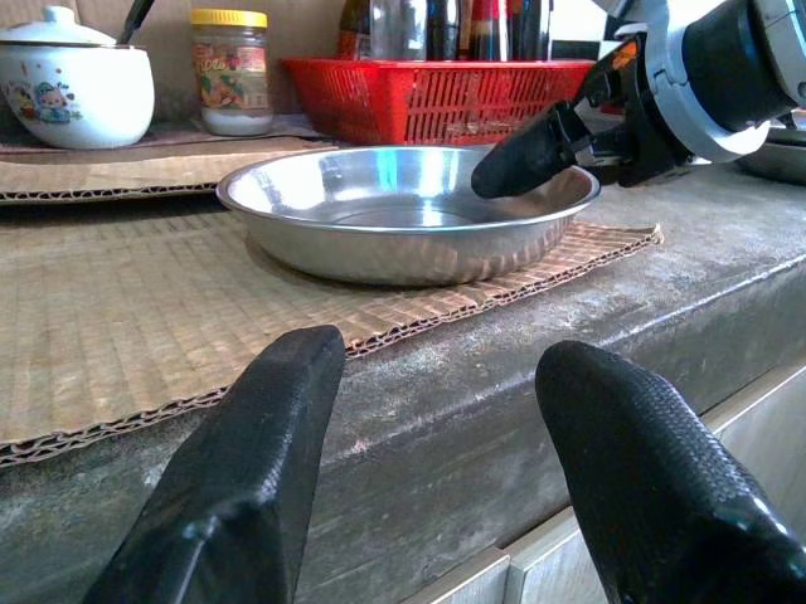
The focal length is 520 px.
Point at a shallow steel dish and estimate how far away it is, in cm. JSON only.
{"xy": [375, 214], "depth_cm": 26.9}
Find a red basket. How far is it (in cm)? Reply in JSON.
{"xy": [357, 101], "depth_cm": 49.5}
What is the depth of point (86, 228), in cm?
25.2
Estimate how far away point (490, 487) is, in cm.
16.8
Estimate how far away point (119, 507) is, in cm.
10.8
